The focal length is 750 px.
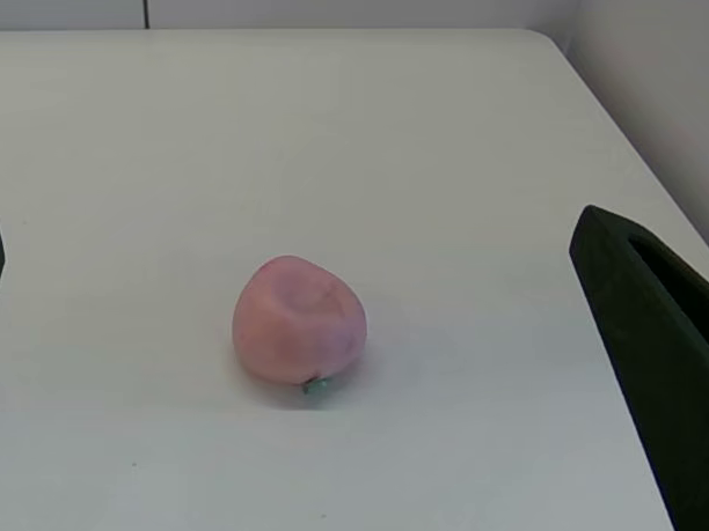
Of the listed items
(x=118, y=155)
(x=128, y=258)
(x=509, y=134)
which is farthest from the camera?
(x=509, y=134)

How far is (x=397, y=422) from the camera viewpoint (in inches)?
13.34

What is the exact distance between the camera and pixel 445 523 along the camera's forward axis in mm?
302

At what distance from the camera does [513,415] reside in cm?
35.1

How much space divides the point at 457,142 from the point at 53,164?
280 millimetres

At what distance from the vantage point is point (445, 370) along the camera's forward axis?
36.8cm

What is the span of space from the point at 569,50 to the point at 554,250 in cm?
35.9

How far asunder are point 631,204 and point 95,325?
0.335 metres

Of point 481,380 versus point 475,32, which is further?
point 475,32

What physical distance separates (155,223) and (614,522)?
0.281 m

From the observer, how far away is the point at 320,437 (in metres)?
0.328

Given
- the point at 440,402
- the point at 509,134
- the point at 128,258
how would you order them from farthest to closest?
the point at 509,134 > the point at 128,258 > the point at 440,402

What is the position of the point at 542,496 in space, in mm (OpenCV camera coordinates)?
(73, 93, 318)

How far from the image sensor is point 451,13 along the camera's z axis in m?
0.708

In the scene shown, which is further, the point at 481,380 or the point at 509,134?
the point at 509,134

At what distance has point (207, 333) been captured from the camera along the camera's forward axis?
370 mm

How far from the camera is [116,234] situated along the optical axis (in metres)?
0.426

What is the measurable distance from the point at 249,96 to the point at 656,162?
0.301m

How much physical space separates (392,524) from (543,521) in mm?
59

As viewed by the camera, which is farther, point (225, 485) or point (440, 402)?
point (440, 402)

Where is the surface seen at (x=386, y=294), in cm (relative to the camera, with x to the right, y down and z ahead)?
(1.5, 1.5, 40.8)

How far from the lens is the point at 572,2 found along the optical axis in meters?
0.719

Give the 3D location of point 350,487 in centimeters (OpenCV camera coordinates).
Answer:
(-0.3, 9.1, 31.0)
